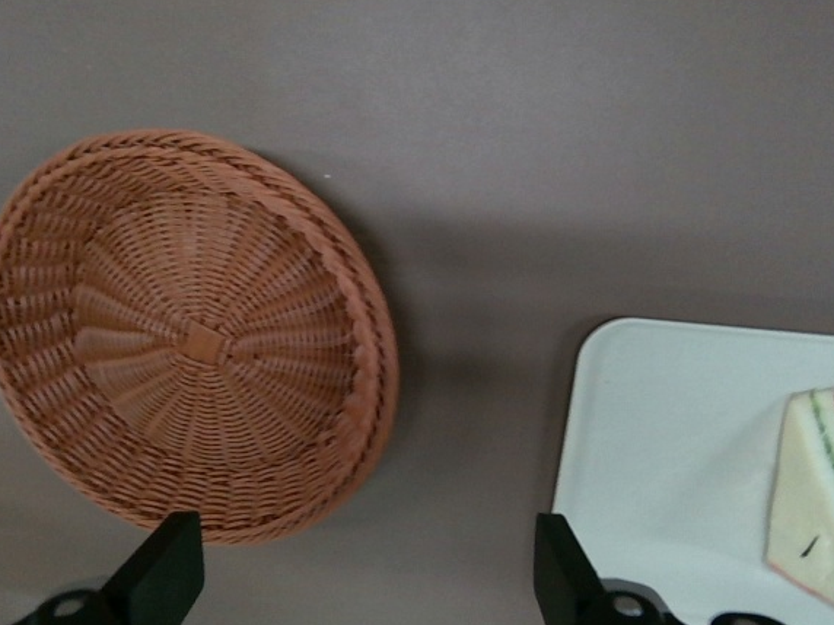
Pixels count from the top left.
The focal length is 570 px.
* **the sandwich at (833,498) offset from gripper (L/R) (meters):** right by 0.285
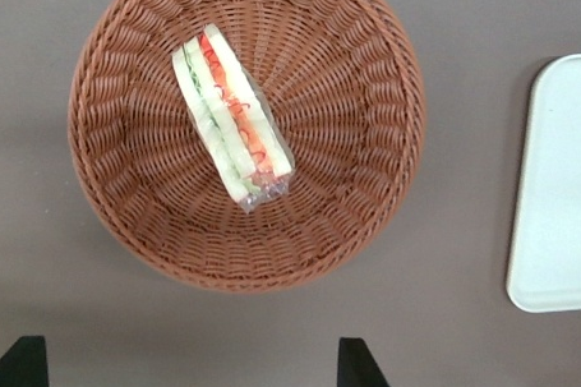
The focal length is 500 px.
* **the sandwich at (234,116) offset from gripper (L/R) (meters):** right by 0.014
